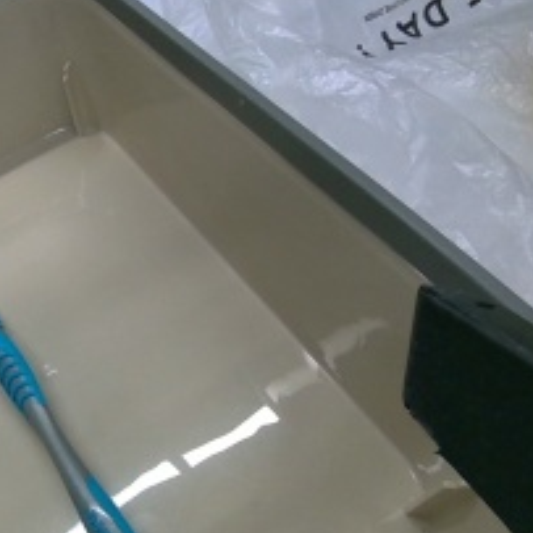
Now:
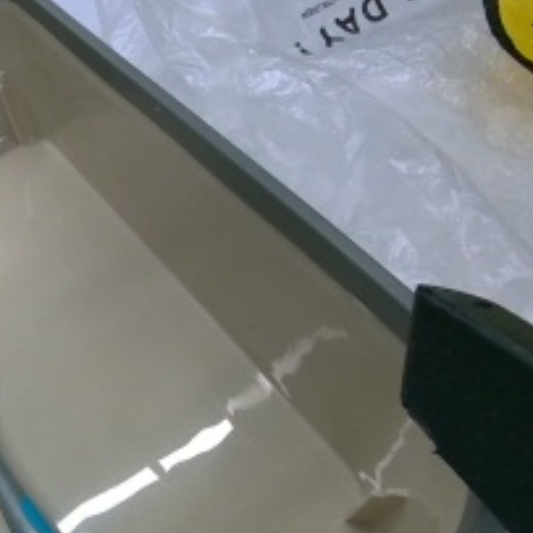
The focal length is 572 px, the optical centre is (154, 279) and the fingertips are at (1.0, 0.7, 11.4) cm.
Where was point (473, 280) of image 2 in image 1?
out of view
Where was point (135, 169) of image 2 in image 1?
[204, 160]
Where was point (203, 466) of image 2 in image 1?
[257, 450]
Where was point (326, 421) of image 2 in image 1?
[383, 411]
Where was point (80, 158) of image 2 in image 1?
[138, 150]
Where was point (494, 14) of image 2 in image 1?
out of view
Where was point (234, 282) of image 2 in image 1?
[297, 270]
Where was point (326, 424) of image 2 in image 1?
[382, 413]
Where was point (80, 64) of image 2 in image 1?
[153, 53]
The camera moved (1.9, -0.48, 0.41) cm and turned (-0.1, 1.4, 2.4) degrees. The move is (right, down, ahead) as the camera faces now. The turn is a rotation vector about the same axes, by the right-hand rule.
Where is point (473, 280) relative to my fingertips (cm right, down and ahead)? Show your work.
Same point in image 1: out of view, so can't triangulate
Depth: about 21.9 cm
Right of the camera = (x - centre x) * depth / focal length = (473 - 154) * 21.9 / 572 = 12.2 cm
Down from the camera = (y - centre y) * depth / focal length = (280 - 279) * 21.9 / 572 = 0.0 cm
From the fingertips = (right, down, depth) - fingertips = (12.2, 0.0, 21.9) - (1.0, 0.7, 11.4) = (11.2, -0.7, 10.5) cm
Between the fingers? no
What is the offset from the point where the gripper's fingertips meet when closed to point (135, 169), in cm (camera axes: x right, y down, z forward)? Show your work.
Same point in image 1: (204, 160)
Lens distortion: small
Without the rotation = (204, 160) rotated by (0.1, -1.4, -2.4) degrees = (185, 157)
Disparity in x = 185 - 135 = 50 px
Pixels from centre = 185 - 154 = 31 px
Depth = (focal length * move right - pixels from centre * move ahead) / disparity = (572 * 1.9 - 31 * 0.41) / 50 = (1086.8 - 12.71) / 50 = 1074.09 / 50 = 21.5 cm
Right of the camera = (x - centre x) * depth / focal length = (135 - 154) * 21.5 / 572 = -0.7 cm
Down from the camera = (y - centre y) * depth / focal length = (169 - 279) * 21.5 / 572 = -4.1 cm
From the fingertips = (right, down, depth) - fingertips = (-0.7, -4.1, 21.5) - (1.0, 0.7, 11.4) = (-1.7, -4.8, 10.1) cm
Between the fingers? no
